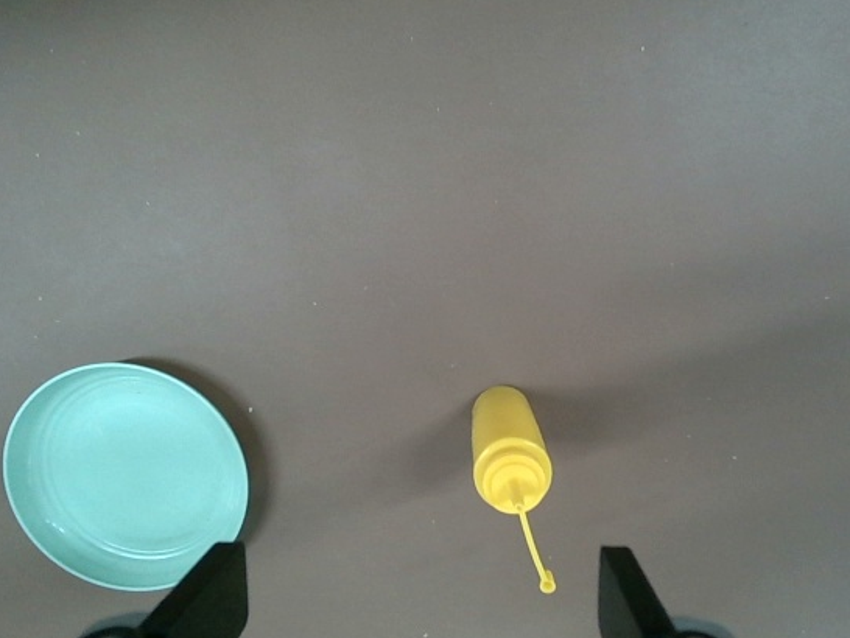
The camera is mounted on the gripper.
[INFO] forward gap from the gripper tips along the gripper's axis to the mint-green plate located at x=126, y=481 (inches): 13.3
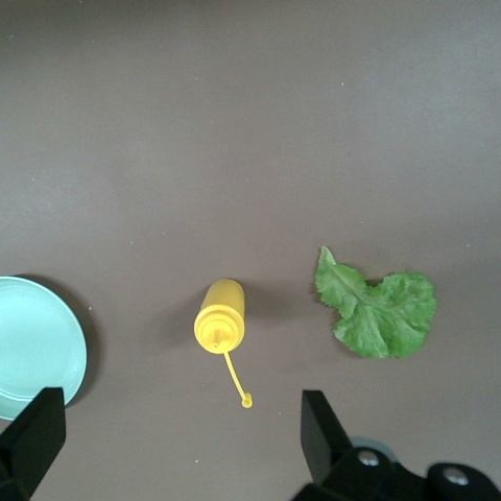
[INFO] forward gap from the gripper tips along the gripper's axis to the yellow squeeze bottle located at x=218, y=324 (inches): 7.9
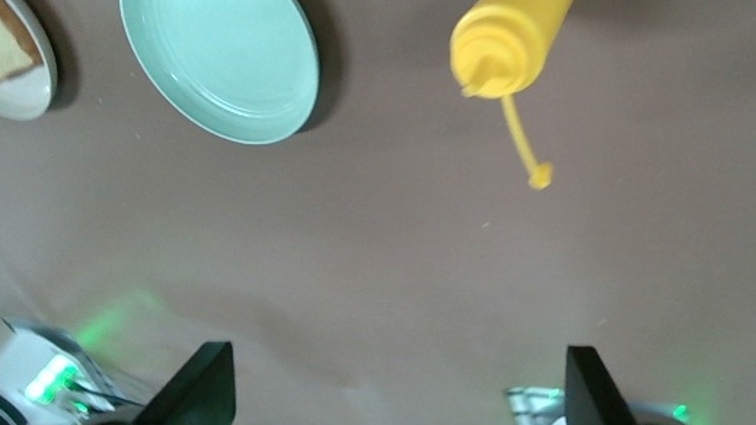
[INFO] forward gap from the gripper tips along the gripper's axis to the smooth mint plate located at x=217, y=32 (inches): 14.2
